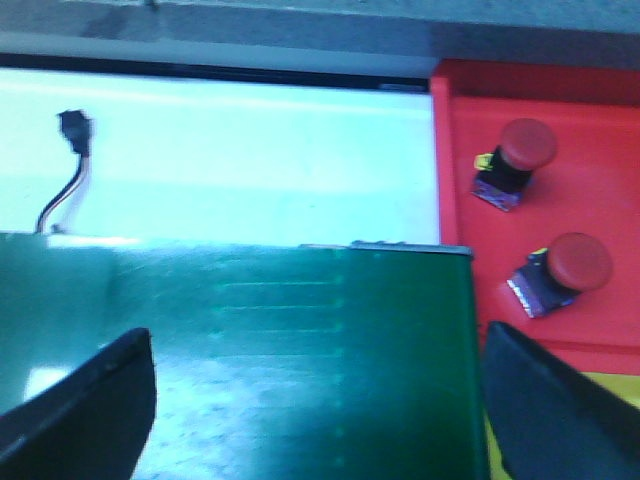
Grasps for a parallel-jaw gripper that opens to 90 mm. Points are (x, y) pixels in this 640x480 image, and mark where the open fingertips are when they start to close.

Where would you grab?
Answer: [[529, 237], [589, 313]]

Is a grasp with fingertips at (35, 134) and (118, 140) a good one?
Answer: Yes

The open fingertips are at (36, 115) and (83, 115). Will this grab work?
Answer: No

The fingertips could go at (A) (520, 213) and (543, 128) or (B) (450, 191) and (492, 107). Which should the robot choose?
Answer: A

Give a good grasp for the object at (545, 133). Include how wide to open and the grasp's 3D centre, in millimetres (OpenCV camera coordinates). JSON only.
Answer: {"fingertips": [[477, 141], [549, 186]], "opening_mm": 61, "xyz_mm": [145, -48, 366]}

